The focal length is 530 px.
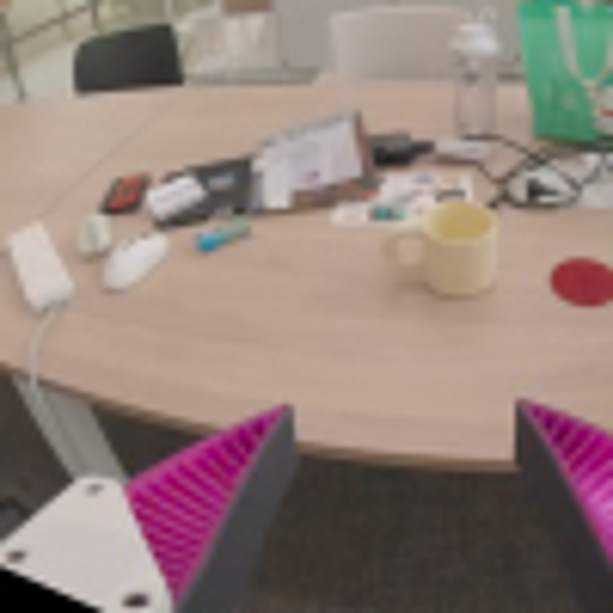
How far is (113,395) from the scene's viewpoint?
1.945 feet

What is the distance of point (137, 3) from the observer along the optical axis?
446.9cm

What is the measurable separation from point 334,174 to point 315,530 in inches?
41.86

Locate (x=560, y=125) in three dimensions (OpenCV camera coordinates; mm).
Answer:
(463, -325, 862)

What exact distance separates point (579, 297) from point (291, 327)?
1.142ft

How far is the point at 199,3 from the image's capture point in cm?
337.4

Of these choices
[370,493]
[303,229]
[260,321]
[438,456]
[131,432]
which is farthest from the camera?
[131,432]

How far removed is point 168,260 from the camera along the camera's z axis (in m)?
0.778

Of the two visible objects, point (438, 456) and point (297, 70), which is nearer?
point (438, 456)

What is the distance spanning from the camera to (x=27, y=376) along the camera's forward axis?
0.647 meters

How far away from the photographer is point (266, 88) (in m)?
1.311

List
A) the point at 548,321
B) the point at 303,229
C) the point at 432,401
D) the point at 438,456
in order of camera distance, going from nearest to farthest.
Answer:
the point at 438,456 < the point at 432,401 < the point at 548,321 < the point at 303,229

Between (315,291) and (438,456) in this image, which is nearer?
(438,456)

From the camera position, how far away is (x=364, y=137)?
2.931ft

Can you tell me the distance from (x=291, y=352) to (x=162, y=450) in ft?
4.373

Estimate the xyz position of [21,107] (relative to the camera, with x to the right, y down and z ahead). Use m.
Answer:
(-1.060, -0.634, 1.622)

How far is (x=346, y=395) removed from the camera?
0.550 metres

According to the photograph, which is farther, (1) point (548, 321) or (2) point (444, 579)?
(2) point (444, 579)

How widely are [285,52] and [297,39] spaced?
12.2 centimetres

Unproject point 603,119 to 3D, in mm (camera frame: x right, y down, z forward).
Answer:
(526, -324, 807)

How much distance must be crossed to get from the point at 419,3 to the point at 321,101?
2.187 m

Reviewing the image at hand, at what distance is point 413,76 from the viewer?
51.43 inches

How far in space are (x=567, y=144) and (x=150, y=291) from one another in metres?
0.760
